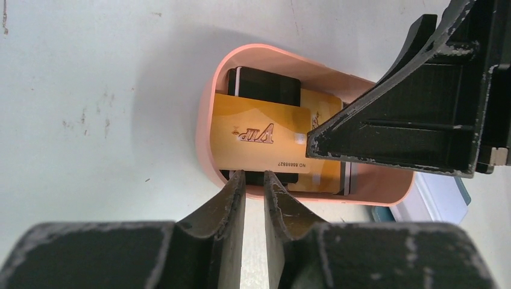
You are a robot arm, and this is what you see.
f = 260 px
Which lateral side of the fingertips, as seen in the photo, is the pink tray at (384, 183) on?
right

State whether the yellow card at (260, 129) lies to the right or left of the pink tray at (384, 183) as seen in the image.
left

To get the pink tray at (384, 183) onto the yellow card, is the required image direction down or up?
up

